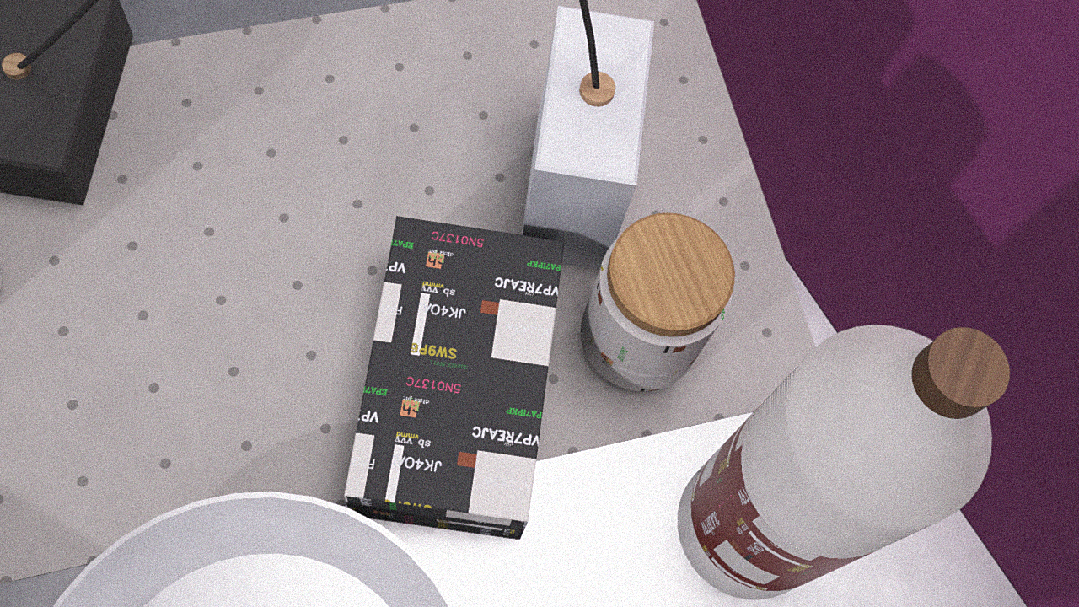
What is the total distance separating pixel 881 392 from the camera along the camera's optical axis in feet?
1.518

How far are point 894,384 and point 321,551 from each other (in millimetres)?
359

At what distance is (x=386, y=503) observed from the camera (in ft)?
2.144

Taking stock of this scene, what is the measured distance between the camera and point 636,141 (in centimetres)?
66.2

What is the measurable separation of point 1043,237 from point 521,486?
0.441 meters

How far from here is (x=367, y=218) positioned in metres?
0.768

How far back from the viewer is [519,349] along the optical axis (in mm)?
684

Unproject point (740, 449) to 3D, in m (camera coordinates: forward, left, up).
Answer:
(0.580, -0.096, -0.070)

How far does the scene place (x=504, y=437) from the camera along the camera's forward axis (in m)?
0.665

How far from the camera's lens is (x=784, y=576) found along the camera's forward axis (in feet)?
2.039

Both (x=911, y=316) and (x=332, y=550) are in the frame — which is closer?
(x=332, y=550)

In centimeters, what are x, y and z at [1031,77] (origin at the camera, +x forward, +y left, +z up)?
(79.0, -32.2, 14.8)

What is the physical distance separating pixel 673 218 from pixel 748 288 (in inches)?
5.24

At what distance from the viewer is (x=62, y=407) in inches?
27.88

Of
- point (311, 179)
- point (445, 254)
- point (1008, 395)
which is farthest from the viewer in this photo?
point (1008, 395)

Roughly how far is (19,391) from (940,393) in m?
0.528

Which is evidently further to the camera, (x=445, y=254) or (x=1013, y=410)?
(x=1013, y=410)
